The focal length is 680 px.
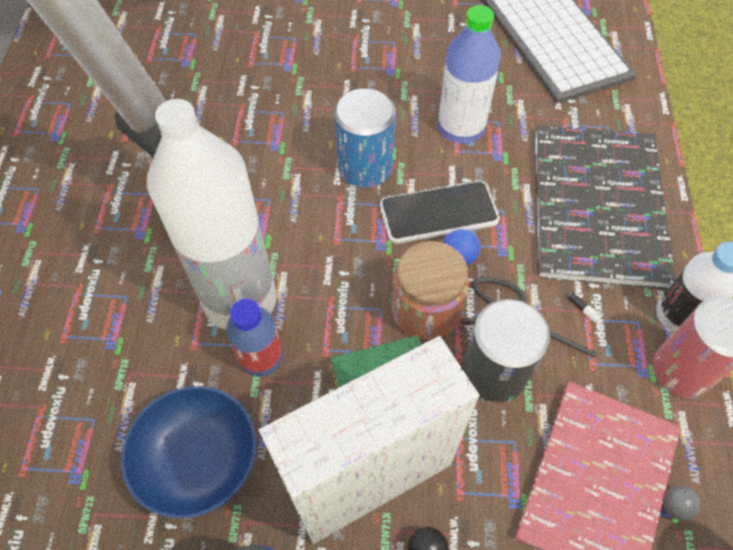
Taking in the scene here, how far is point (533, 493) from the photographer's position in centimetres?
67.9

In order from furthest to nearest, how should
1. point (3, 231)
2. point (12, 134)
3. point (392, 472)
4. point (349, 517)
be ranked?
point (12, 134)
point (3, 231)
point (349, 517)
point (392, 472)

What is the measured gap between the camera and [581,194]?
2.855 feet

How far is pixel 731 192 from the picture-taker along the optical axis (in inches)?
77.09

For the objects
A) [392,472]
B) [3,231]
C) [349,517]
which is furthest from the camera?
[3,231]

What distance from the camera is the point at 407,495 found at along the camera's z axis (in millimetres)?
694

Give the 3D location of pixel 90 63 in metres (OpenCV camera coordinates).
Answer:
(-0.246, -0.189, 0.608)

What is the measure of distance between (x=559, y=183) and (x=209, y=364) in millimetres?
496

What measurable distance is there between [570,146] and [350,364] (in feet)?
1.424

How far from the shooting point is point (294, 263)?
0.836m

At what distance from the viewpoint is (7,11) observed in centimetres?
102.2

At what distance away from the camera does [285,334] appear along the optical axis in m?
0.787

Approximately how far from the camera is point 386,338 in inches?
30.87

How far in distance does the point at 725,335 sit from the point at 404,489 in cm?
35.0

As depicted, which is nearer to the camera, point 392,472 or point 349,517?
point 392,472

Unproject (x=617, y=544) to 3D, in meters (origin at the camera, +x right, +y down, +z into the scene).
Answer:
(0.245, 0.263, 0.654)

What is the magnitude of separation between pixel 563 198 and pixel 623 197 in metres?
0.078

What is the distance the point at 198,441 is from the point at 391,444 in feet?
0.959

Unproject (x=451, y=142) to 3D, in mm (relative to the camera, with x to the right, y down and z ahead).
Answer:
(117, -183, 933)

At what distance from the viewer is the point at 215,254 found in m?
0.645

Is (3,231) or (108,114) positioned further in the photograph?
(108,114)

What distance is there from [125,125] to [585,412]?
0.579 meters

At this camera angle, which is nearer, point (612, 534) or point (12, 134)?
point (612, 534)
